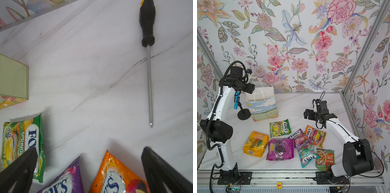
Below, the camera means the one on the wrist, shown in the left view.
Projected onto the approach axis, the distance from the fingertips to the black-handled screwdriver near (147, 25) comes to 0.185 meters.
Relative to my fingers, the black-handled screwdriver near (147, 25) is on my right.
